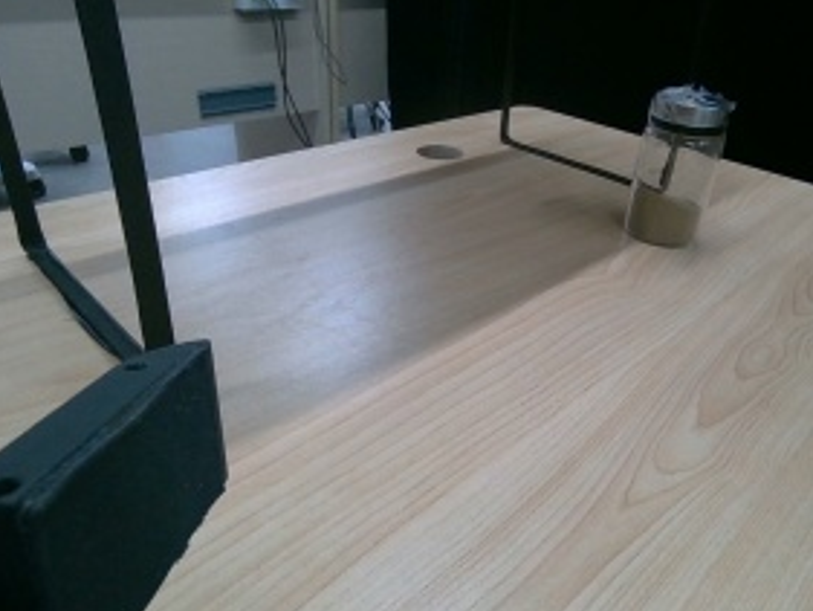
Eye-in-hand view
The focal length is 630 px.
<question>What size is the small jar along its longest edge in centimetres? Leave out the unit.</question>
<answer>11.8</answer>
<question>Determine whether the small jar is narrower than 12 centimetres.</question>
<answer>Yes.</answer>
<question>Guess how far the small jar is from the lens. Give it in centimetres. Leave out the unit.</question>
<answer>45.7</answer>
